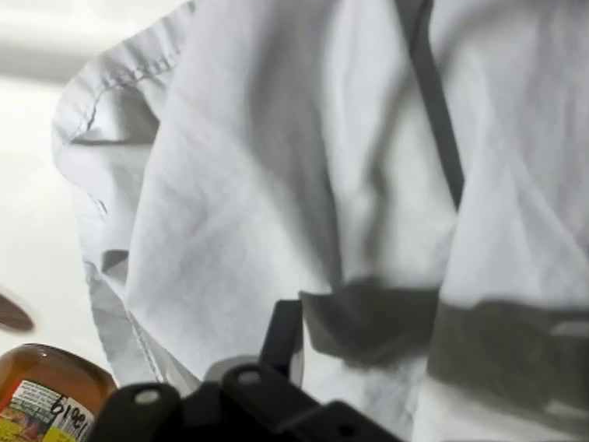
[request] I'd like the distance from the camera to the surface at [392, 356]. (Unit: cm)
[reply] 16.5 centimetres
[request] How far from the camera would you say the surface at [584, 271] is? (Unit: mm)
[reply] 129 millimetres
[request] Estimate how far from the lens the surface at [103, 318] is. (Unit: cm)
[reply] 22.9 centimetres
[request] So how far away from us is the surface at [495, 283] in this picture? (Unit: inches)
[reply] 5.4 inches
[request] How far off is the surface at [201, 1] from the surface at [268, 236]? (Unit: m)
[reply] 0.064 metres
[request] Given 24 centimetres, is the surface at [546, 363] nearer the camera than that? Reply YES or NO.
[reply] YES
